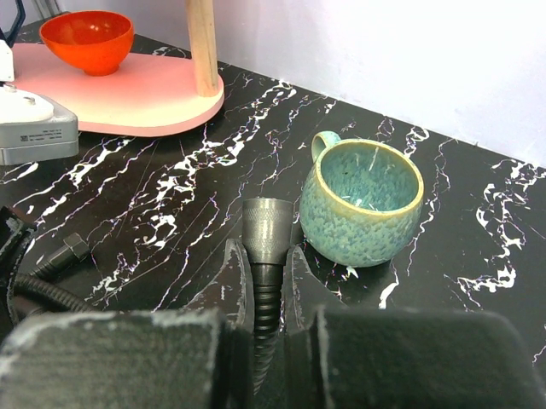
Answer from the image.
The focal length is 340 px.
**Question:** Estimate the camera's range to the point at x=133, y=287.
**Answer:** about 29.3 cm

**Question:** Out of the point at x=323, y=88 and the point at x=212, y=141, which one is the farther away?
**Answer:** the point at x=323, y=88

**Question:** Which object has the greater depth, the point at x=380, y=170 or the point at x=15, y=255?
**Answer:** the point at x=380, y=170

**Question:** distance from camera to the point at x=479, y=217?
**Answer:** about 37.1 cm

